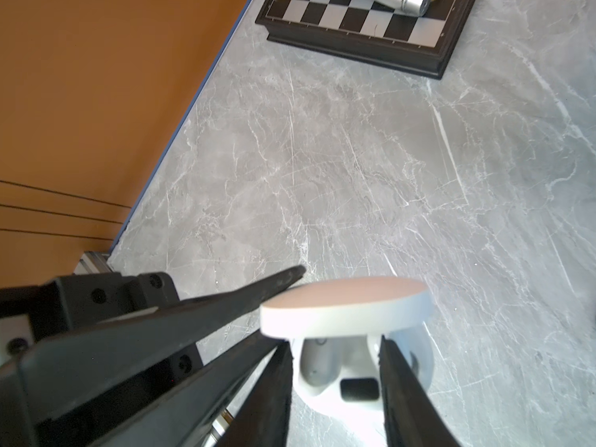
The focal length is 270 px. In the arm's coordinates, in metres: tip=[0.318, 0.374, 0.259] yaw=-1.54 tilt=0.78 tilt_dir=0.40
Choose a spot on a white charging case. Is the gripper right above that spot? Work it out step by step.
White charging case: at (360, 376)
Where the gripper would land: (345, 350)
Gap right in the picture ≈ 0.005 m
Gap up in the picture ≈ -0.009 m
Picture right, in the arm's axes = (cos(yaw), sin(yaw)) = (cos(-1.54), sin(-1.54)) = (0.031, -1.000)
Picture up, in the arm's axes = (-sin(yaw), cos(yaw)) = (1.000, 0.031)
Move = gap right * picture right + gap up * picture up = 0.005 * (0.031, -1.000) + (-0.009) * (1.000, 0.031) = (-0.009, -0.005) m
New position = tip + move = (0.318, 0.374) + (-0.009, -0.005) = (0.309, 0.369) m
Distance to move = sqrt((-0.009)^2 + (-0.005)^2) = 0.010 m
Lined up (within 0.02 m)? 0.010 < 0.02, so yes
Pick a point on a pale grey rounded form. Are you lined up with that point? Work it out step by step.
Pale grey rounded form: at (315, 363)
Where the gripper would land: (345, 350)
Gap right in the picture ≈ -0.011 m
Gap up in the picture ≈ -0.005 m
Picture right, in the arm's axes = (cos(yaw), sin(yaw)) = (cos(-1.54), sin(-1.54)) = (0.031, -1.000)
Picture up, in the arm's axes = (-sin(yaw), cos(yaw)) = (1.000, 0.031)
Move = gap right * picture right + gap up * picture up = -0.011 * (0.031, -1.000) + (-0.005) * (1.000, 0.031) = (-0.005, 0.011) m
New position = tip + move = (0.318, 0.374) + (-0.005, 0.011) = (0.313, 0.385) m
Distance to move = sqrt((-0.005)^2 + 0.011^2) = 0.012 m
Lined up (within 0.02 m)? 0.012 < 0.02, so yes
